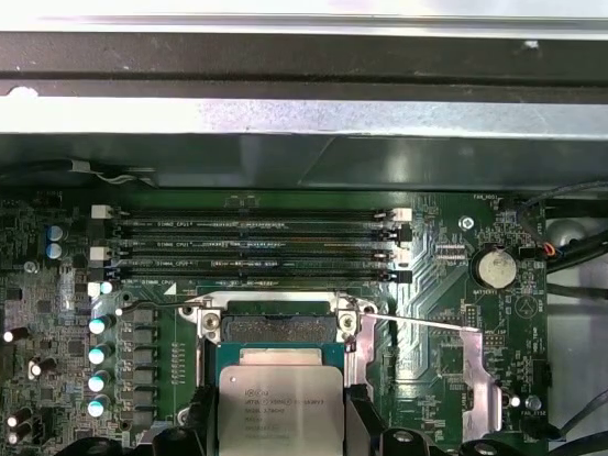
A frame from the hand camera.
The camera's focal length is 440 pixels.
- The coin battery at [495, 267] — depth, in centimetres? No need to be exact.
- 22 cm
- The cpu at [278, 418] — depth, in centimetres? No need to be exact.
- 15 cm
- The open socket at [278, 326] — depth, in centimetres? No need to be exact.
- 22 cm
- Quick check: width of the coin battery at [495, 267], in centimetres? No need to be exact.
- 2 cm
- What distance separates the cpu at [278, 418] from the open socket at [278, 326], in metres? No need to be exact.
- 0.08 m
